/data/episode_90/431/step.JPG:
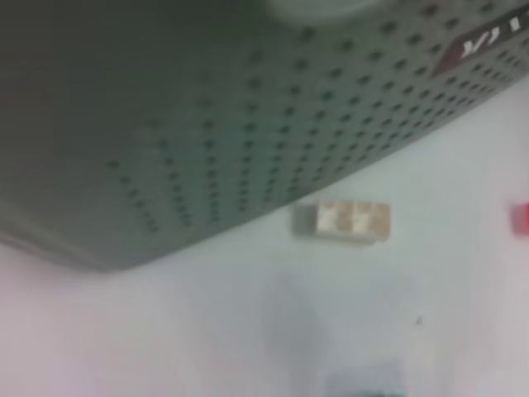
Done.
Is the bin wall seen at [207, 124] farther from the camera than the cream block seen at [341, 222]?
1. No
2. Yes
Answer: 1
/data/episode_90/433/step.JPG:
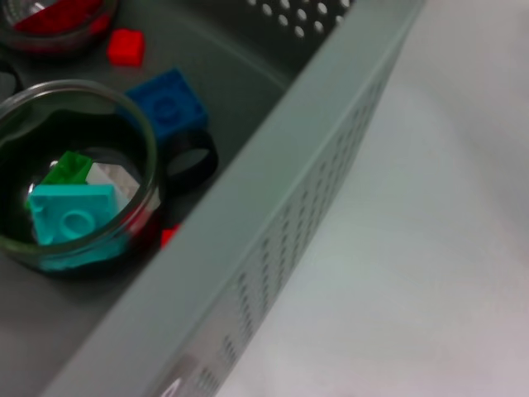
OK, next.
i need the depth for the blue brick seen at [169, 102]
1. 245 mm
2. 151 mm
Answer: 1
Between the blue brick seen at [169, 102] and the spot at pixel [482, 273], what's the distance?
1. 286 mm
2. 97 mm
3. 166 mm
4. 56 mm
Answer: 3
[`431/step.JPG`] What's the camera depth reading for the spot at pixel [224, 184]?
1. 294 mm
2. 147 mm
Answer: 2
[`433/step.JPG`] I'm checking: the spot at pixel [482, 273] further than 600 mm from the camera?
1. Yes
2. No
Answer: 2
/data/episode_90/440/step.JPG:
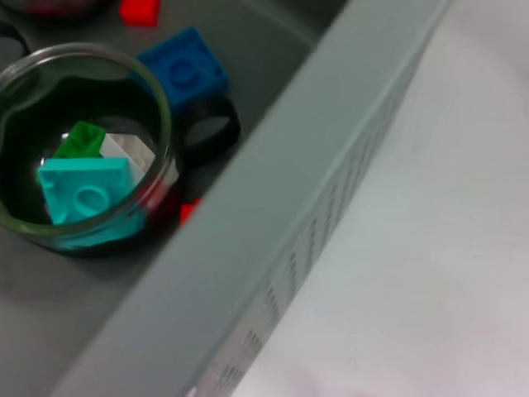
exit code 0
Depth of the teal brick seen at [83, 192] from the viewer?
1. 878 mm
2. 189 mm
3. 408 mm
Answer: 2
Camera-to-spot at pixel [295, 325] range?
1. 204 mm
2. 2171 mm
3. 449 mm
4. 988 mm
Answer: 1
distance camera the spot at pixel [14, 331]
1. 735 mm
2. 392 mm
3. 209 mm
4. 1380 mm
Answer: 3
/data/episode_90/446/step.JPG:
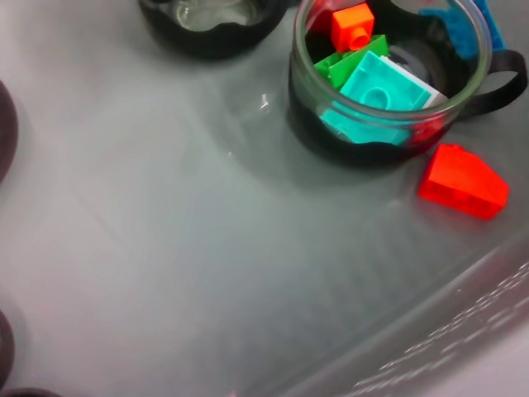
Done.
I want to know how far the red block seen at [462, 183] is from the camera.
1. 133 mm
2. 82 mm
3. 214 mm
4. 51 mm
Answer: 3
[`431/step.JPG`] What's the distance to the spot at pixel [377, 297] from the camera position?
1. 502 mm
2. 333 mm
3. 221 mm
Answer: 3
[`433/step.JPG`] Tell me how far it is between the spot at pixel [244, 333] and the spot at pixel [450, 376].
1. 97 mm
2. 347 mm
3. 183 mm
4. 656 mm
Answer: 1
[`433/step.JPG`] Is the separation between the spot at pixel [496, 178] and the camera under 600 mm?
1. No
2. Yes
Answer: 2
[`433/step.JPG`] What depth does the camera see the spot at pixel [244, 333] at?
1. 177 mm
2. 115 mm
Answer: 1
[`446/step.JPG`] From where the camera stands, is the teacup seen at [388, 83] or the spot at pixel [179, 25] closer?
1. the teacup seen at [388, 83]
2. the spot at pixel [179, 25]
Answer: 1
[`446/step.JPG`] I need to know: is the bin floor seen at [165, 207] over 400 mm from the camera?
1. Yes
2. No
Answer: 2
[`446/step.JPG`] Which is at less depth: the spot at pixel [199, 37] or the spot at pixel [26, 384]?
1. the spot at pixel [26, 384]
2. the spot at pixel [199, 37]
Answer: 1
